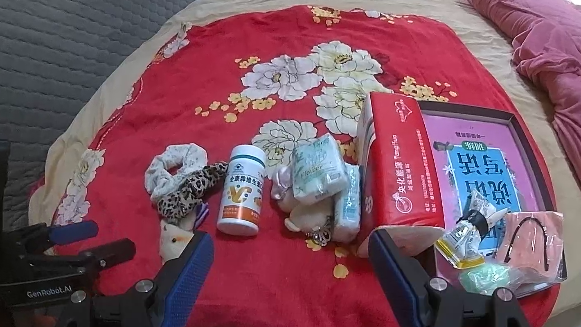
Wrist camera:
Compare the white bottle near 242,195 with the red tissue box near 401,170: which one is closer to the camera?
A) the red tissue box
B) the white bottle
A) the red tissue box
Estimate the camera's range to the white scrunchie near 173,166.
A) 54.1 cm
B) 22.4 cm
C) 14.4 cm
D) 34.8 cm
D) 34.8 cm
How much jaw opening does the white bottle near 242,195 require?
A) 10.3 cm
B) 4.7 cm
B) 4.7 cm
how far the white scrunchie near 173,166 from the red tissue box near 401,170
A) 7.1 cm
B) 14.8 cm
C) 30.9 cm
C) 30.9 cm
